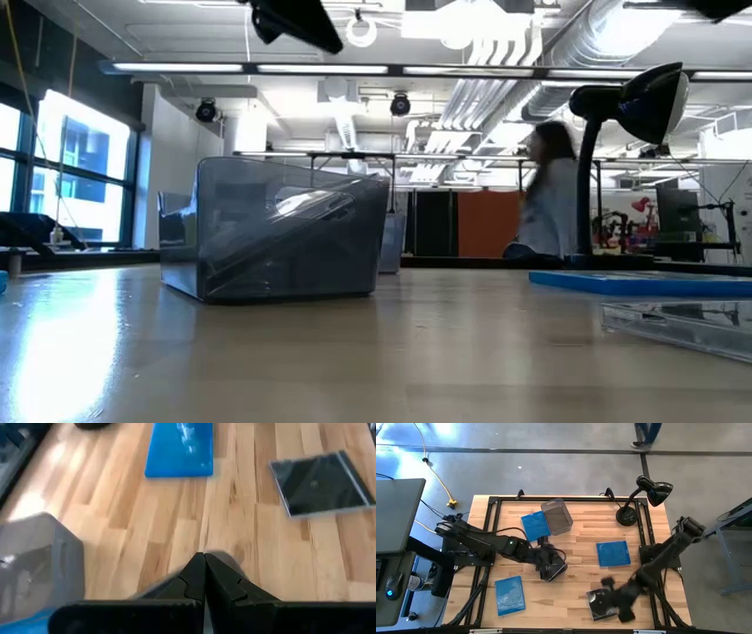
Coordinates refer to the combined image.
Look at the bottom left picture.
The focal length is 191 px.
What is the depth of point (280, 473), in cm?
36.2
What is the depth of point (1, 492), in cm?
38.6
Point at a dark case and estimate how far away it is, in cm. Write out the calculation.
Location: (320, 483)
Edge pixels: (279, 491), (361, 477)
Size in the image = √((361 - 279)² + (491 - 477)²) = 83 px
True size ≈ 15.1 cm
Depth = focal length × true size / size in the image = 191 × 15.1 / 83 = 34.7 cm
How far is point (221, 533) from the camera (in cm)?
32.4
